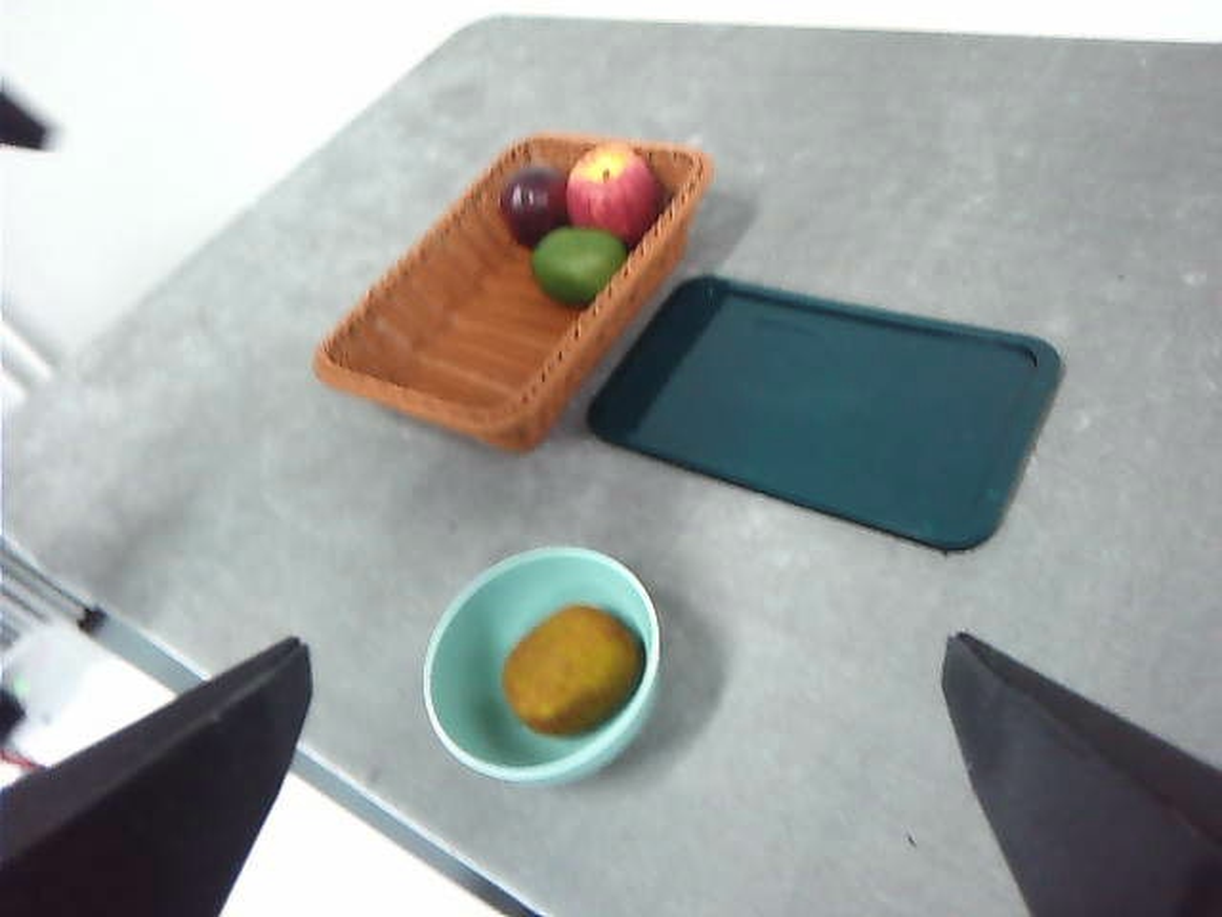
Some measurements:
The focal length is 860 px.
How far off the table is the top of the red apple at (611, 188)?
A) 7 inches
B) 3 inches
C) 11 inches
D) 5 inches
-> B) 3 inches
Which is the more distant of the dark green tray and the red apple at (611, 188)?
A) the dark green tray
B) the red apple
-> B) the red apple
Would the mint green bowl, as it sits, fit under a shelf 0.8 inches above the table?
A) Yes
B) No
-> B) No
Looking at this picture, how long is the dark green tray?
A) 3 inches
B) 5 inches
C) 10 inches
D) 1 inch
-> C) 10 inches
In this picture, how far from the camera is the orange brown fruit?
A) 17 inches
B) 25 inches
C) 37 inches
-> A) 17 inches
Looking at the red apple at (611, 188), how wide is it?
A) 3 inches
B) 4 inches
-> A) 3 inches
